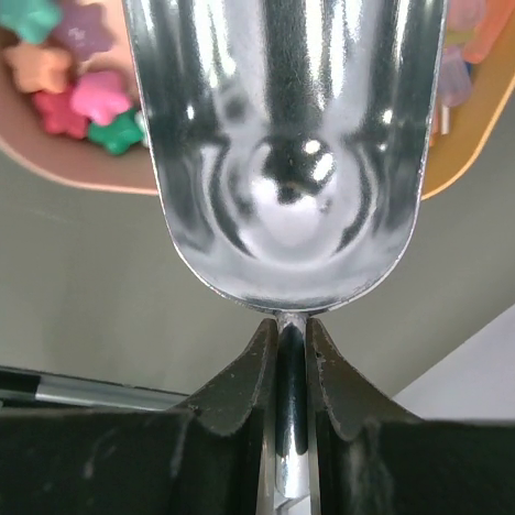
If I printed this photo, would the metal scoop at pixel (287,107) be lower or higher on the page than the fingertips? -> higher
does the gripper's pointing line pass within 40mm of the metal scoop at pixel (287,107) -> no
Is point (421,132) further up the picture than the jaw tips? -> yes
